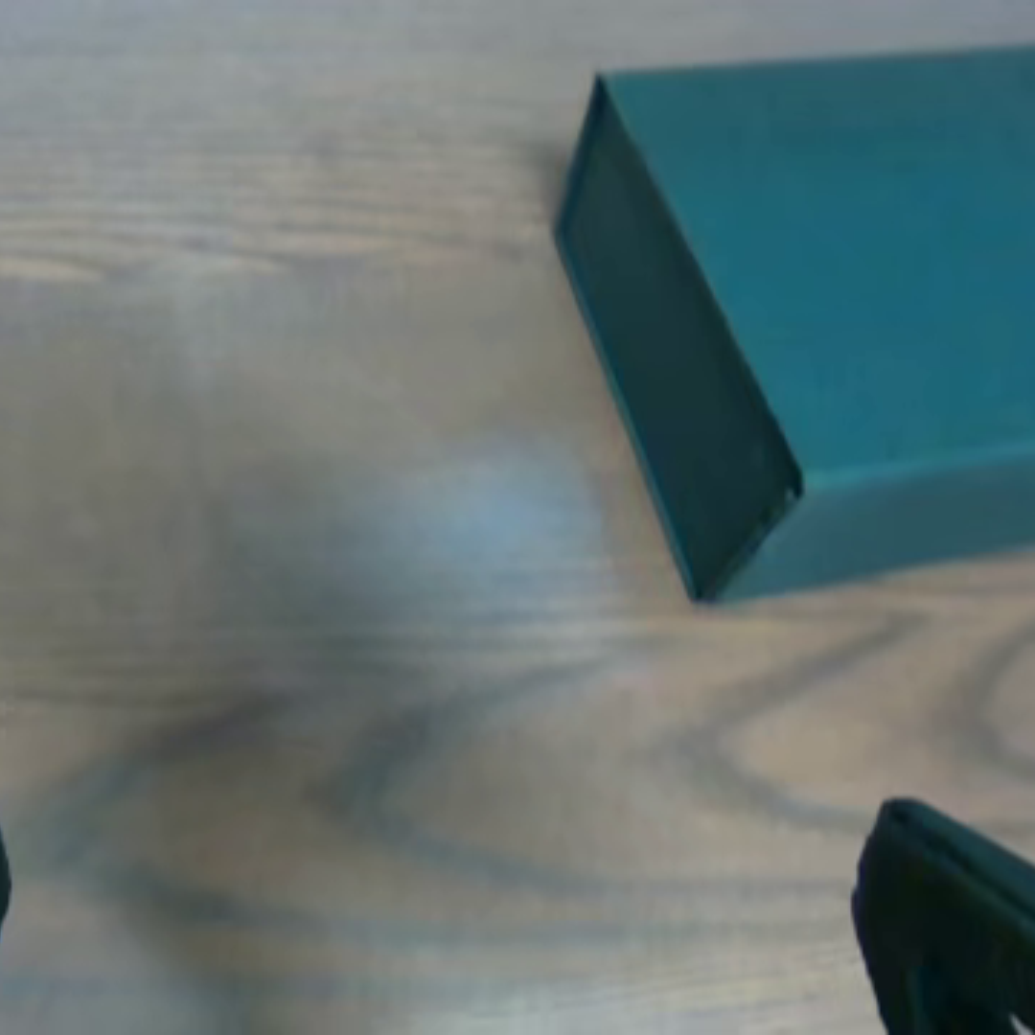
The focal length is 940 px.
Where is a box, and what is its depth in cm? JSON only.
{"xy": [955, 346], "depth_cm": 28.1}
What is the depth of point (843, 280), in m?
0.29
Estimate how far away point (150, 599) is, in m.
0.31
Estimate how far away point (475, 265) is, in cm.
39.6
